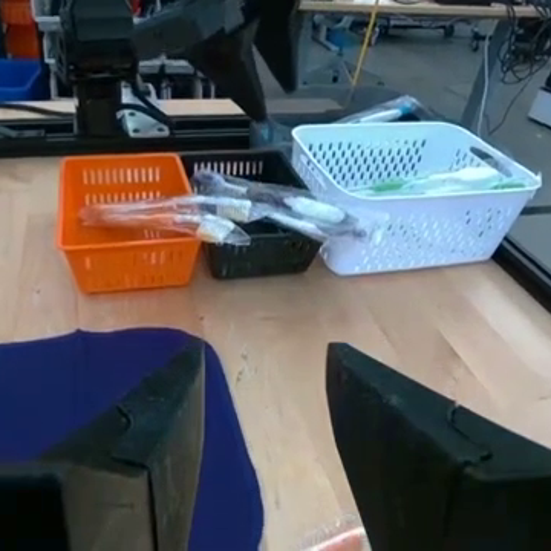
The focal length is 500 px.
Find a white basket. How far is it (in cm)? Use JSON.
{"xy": [438, 230], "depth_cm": 42.5}
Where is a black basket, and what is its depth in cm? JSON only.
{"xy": [279, 253], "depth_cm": 41.0}
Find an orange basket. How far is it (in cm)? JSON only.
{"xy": [123, 259], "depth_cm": 37.8}
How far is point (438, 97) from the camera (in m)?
3.312
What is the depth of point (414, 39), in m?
4.658
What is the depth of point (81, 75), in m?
0.548
